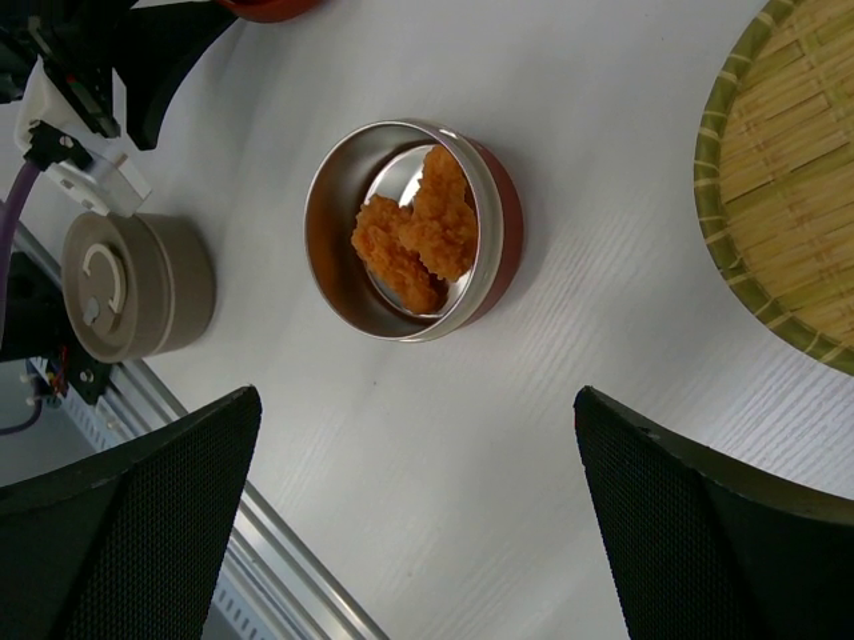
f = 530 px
How far ahead along the tool axis is the round woven bamboo plate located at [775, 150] from the TCP? (Unit: inches) No need to be exact. 4 inches.
would 2 inches of forward travel leave the gripper short of the fried chicken located at [380, 220]
Return a boolean. True
Would a move to the left bring the gripper in line with the fried chicken located at [380, 220]? Return a boolean. True
What's the sideways correction so the jaws line up with the round woven bamboo plate? (Unit: inches) No need to be exact. 6 inches right.
